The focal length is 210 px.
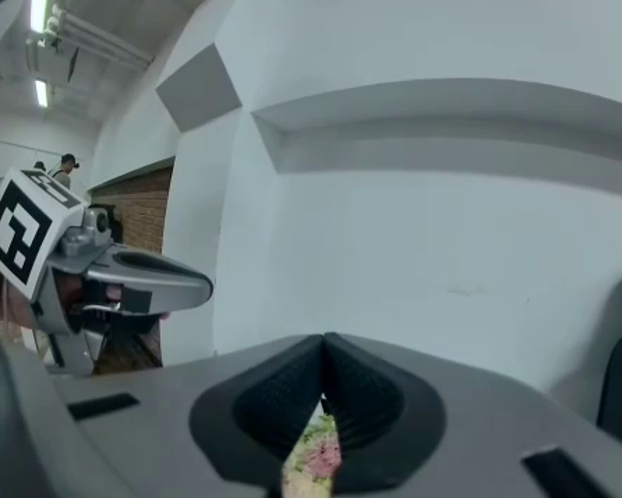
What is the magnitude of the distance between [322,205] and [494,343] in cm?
59.7

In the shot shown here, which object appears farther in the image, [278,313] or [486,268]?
[278,313]

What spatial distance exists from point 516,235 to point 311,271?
55.6 centimetres

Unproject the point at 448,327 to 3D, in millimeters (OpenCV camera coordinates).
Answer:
(338, 202, 455)

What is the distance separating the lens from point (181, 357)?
656 mm

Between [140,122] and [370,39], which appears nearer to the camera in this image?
[370,39]

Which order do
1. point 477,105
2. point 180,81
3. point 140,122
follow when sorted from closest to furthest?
1. point 477,105
2. point 180,81
3. point 140,122

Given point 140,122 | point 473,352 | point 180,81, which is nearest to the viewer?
point 473,352

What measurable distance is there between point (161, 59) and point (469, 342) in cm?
258.3

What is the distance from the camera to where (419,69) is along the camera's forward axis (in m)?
0.310

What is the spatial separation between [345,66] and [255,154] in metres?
0.354

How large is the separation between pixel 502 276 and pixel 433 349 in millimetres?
250

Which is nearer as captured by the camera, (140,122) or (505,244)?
(505,244)

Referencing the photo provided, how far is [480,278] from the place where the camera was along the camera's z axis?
41.8 cm

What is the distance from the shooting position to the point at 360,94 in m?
0.407

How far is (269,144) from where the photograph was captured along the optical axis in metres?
0.636

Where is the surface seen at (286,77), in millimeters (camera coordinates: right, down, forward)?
(-74, -470, 471)

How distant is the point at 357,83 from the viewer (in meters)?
0.377

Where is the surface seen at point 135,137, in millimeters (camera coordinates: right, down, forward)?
(-1334, -800, 1200)

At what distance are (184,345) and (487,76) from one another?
109.5cm

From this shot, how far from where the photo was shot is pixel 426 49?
29.5cm

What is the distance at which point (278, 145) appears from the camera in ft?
2.194

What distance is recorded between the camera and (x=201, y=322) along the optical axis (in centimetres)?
59.0
